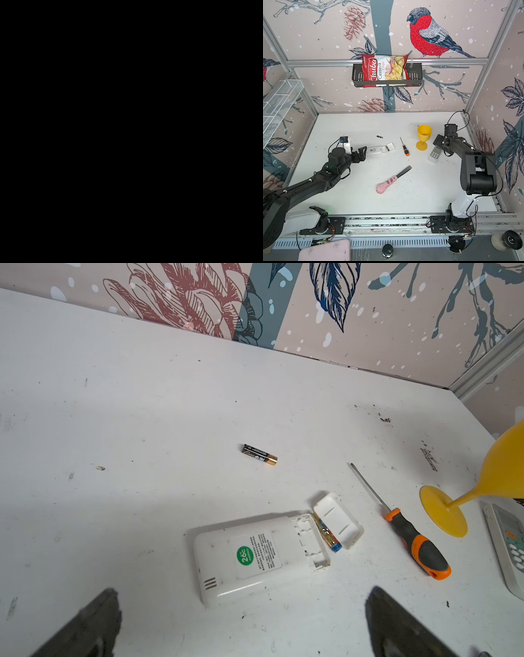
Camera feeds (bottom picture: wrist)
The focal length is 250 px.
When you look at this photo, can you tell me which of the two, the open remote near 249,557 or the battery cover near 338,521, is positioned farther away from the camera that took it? battery cover
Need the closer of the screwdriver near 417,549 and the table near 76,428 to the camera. table
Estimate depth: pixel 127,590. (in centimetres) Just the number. 18.5
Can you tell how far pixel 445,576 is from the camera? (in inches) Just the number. 11.7
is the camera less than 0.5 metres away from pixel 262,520 yes
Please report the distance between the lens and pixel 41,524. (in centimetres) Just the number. 18.4
